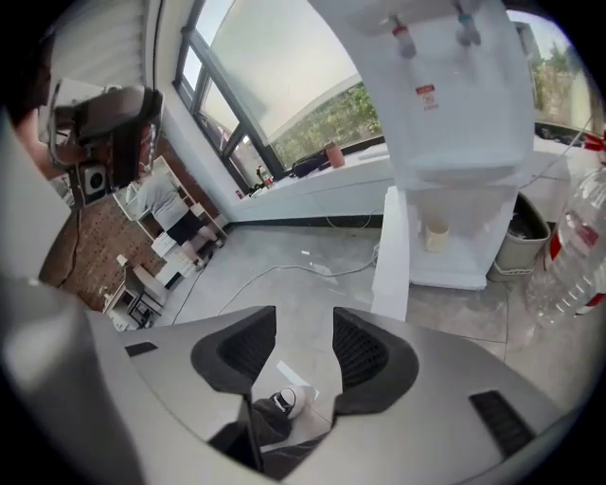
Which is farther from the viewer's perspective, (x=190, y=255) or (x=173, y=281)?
(x=173, y=281)

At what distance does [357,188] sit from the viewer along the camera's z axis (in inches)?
25.11

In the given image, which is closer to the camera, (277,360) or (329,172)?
(277,360)

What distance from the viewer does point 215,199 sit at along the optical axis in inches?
87.28

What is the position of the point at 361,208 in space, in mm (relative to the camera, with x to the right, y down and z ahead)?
(296, -160, 705)

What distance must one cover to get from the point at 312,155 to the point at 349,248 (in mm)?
651

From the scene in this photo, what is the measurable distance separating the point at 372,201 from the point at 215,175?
2058 millimetres

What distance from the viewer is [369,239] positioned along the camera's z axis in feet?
2.334

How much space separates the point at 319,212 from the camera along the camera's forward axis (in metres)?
0.914

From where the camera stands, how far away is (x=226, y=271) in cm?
130.4

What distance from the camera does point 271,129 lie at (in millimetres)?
1071

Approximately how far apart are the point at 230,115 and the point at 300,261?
172.1cm

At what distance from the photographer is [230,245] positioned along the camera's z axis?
1.789 m

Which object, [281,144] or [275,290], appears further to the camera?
[281,144]

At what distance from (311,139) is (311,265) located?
94.3 cm

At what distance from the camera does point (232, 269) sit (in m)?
1.273

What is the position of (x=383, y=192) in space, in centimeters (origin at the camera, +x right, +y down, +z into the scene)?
(35.1, -20.9, 57.5)
